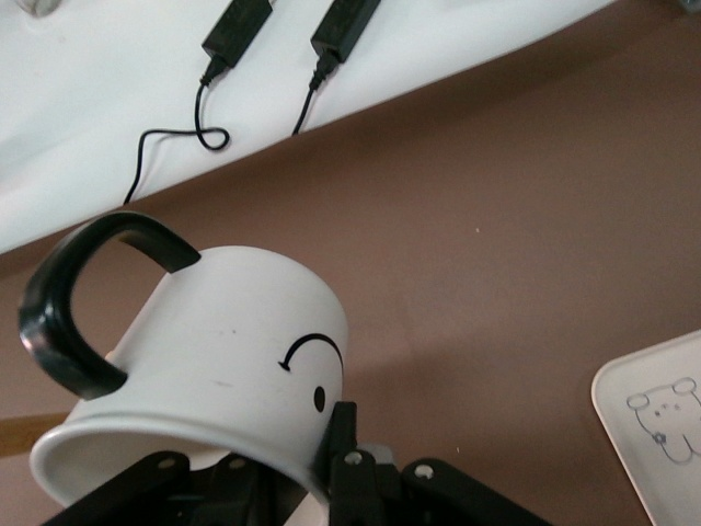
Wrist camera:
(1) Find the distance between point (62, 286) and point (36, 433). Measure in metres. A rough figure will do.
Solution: 0.31 m
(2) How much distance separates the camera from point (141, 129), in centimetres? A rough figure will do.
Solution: 62 cm
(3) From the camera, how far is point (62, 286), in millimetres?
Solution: 105 mm
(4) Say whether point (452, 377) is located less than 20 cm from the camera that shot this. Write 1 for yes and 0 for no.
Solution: 0
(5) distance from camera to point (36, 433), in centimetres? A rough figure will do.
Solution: 33 cm
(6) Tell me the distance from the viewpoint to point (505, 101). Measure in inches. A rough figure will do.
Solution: 19 in
